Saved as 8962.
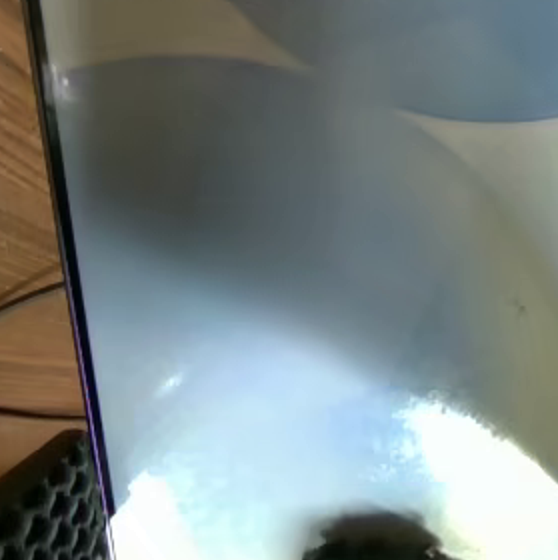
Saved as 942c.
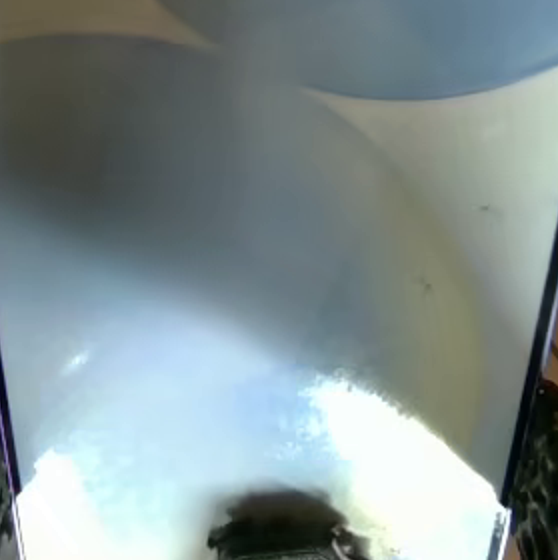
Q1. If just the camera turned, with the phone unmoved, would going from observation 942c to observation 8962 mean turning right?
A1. no

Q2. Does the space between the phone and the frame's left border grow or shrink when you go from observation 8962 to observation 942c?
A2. shrink

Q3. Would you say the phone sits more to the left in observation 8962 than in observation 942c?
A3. no

